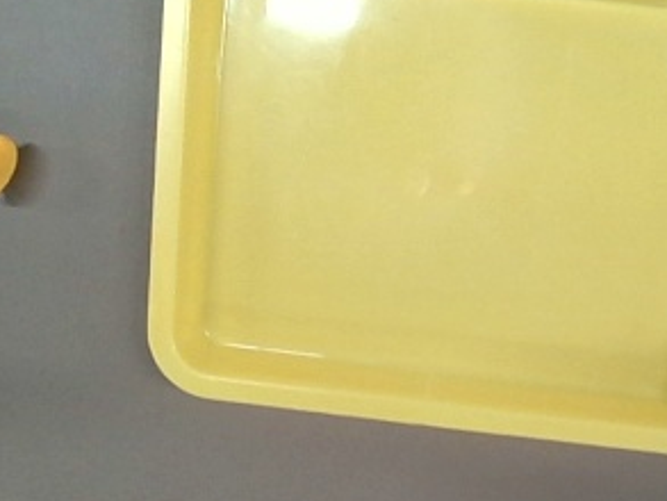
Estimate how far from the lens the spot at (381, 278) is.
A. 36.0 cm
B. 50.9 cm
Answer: B
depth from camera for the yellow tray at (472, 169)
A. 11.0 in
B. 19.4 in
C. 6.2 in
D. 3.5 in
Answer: B
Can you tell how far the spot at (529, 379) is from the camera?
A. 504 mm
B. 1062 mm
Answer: A
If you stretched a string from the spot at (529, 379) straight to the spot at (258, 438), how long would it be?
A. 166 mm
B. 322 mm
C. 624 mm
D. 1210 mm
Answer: A
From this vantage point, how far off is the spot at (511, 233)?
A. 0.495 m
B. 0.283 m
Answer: A
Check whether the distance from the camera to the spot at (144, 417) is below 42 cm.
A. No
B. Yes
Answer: A
